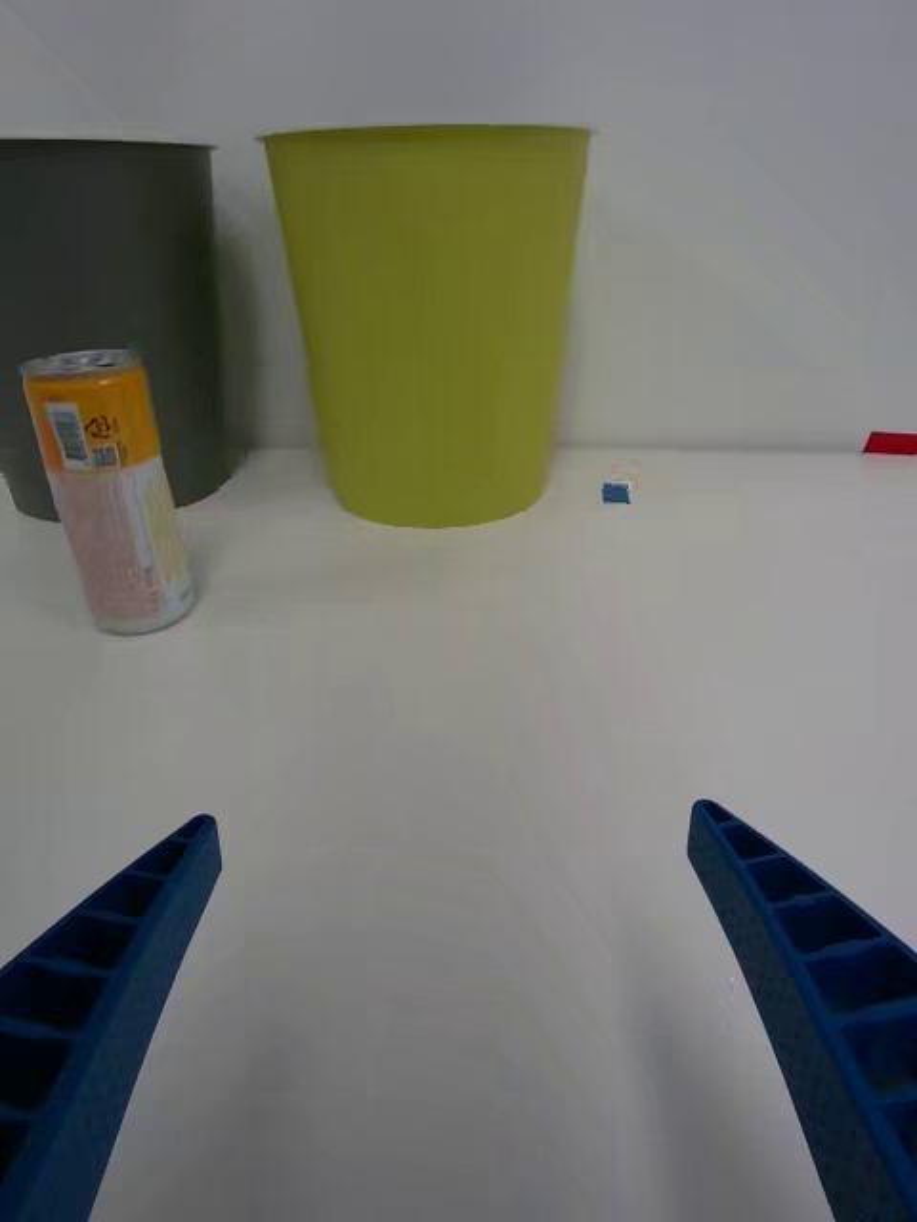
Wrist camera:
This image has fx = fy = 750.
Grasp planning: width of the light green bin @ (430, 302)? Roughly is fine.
That'd be about 0.16 m.
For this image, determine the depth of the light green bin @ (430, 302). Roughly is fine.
Close to 0.42 m.
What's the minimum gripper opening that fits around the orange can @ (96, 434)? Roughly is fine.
Maybe 0.05 m.
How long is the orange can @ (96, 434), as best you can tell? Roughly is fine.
That's around 0.14 m.
